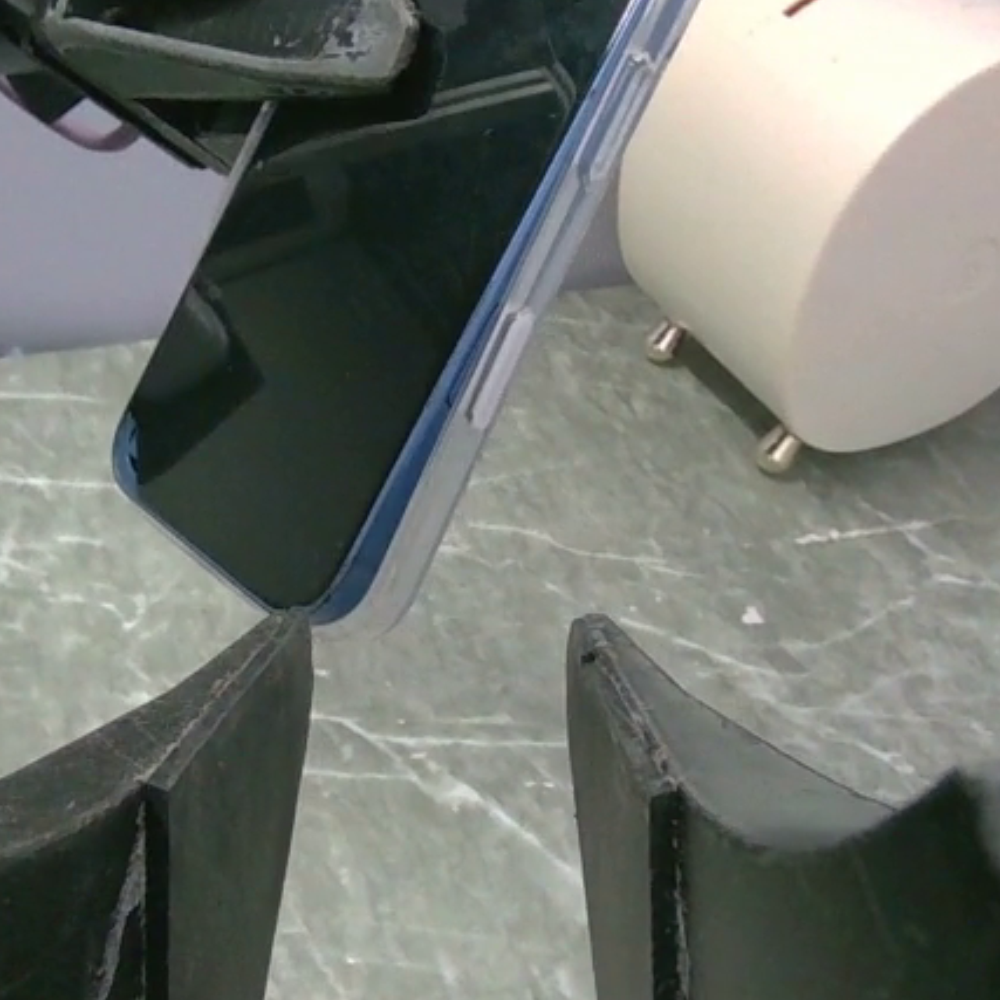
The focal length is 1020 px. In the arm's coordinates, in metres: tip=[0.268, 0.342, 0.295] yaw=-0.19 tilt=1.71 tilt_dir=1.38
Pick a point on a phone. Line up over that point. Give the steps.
Phone: pixel (347, 305)
Going straight down, the gripper lands: below the picture
Gap right in the picture: about -0.017 m
Gap up in the picture: about 0.047 m
Picture right, in the arm's axes = (cos(yaw), sin(yaw)) = (cos(-0.19), sin(-0.19)) = (0.982, -0.189)
Picture up, in the arm's axes = (-sin(yaw), cos(yaw)) = (0.189, 0.982)
Move = gap right * picture right + gap up * picture up = -0.017 * (0.982, -0.189) + 0.047 * (0.189, 0.982) = (-0.008, 0.049) m
Target = tip + move = (0.268, 0.342) + (-0.008, 0.049) = (0.260, 0.391) m
Distance to move = sqrt((-0.008)^2 + 0.049^2) = 0.050 m
Lined up before the move (within 0.02 m)? 0.050 >= 0.02, so no
